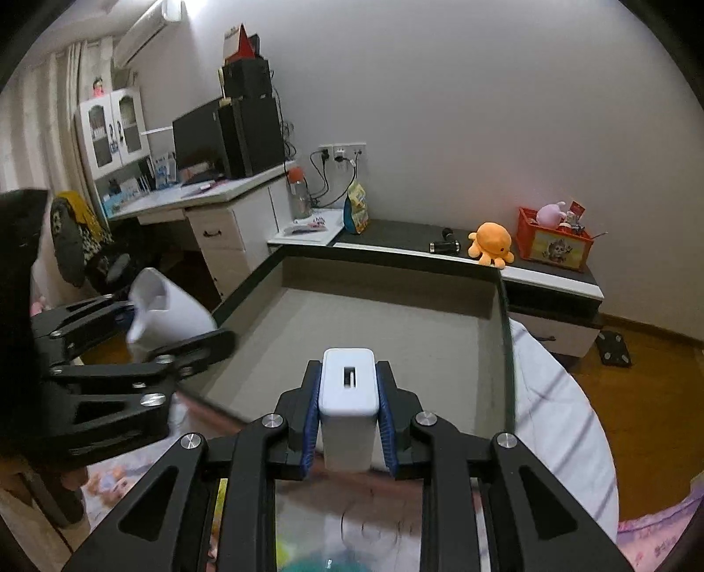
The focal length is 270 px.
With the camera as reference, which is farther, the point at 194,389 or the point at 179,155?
the point at 179,155

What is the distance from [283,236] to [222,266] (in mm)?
318

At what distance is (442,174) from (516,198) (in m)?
0.361

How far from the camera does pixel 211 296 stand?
1.657 metres

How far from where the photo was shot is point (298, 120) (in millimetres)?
1120

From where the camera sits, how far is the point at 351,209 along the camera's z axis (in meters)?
1.135

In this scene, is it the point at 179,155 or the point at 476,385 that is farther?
the point at 179,155

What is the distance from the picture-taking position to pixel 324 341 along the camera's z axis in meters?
0.284

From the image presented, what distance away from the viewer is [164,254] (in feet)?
6.625

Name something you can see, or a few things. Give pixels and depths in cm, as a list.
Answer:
- orange plush octopus [491, 244]: 88.8 cm
- white desk [211, 194]: 92.0 cm
- red toy crate [555, 240]: 82.8 cm
- low dark-topped cabinet [396, 236]: 114.9 cm
- white rectangular charger [349, 396]: 9.4 cm

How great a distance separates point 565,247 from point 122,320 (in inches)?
49.56

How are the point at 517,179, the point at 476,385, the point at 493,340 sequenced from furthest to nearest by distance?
the point at 517,179 → the point at 493,340 → the point at 476,385

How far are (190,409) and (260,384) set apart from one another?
8.0cm

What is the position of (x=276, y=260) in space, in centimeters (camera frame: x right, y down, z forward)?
(-9.3, -5.5, 34.6)

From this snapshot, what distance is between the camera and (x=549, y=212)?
824 millimetres

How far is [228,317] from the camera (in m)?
0.272

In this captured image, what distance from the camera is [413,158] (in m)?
1.070

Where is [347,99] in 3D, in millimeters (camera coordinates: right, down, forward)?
(3, -921, 982)
